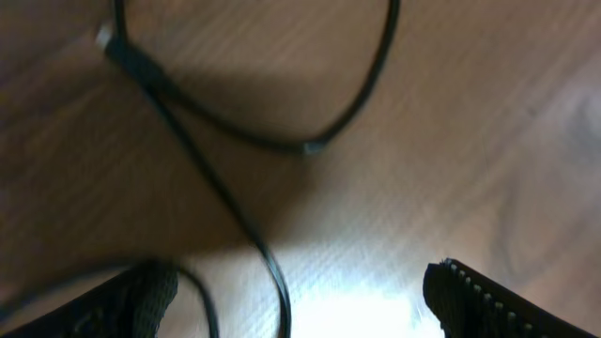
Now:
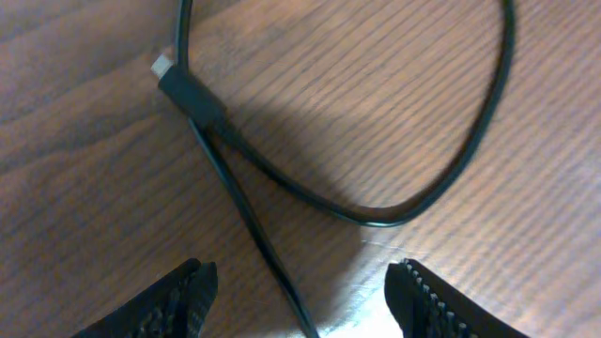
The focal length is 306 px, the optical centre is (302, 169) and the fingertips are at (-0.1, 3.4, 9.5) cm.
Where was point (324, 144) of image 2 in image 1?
[250, 92]
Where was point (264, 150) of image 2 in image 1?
[202, 101]
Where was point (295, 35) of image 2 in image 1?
[215, 4]
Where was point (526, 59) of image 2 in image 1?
[412, 11]
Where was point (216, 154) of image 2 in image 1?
[164, 110]
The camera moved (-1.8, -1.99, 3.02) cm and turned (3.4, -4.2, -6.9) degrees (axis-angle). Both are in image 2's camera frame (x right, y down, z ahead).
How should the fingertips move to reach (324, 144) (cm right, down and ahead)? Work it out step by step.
Match in image 1: (250, 92)
Lens distortion: small
Corrected for the turn = (250, 92) rotated by (-3.4, 4.2, 6.9) degrees = (282, 107)
Disparity in x = 282 − 324 = -42 px
Pixels from centre = 282 − 302 = -20 px
Depth = (focal length × move right − pixels from centre × move ahead) / disparity = (306 × (-1.8) − (-20) × 3.02) / (-42) = (-550.8 − (-60.4)) / (-42) = -490.4 / (-42) = 11.7 cm
Right of the camera = (x − centre x) × depth / focal length = (324 − 302) × 11.7 / 306 = 0.8 cm
Down from the camera = (y − centre y) × depth / focal length = (144 − 169) × 11.7 / 306 = -1.0 cm
Offset = (right, down, depth) − fingertips = (0.8, -1.0, 11.7) − (-0.1, 3.4, 9.5) = (0.9, -4.4, 2.2) cm
Between the fingers? no
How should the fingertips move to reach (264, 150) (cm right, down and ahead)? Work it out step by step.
Match in image 1: (202, 101)
Lens distortion: small
Corrected for the turn = (202, 101) rotated by (-3.4, 4.2, 6.9) degrees = (235, 111)
Disparity in y = 111 − 150 = -39 px
Pixels from centre = 111 − 169 = -58 px
Depth = (focal length × move down − pixels from centre × move ahead) / disparity = (306 × (-1.99) − (-58) × 3.02) / (-39) = (-608.94 − (-175.16)) / (-39) = -433.78 / (-39) = 11.1 cm
Right of the camera = (x − centre x) × depth / focal length = (264 − 302) × 11.1 / 306 = -1.4 cm
Down from the camera = (y − centre y) × depth / focal length = (150 − 169) × 11.1 / 306 = -0.7 cm
Offset = (right, down, depth) − fingertips = (-1.4, -0.7, 11.1) − (-0.1, 3.4, 9.5) = (-1.3, -4.1, 1.6) cm
Between the fingers? no
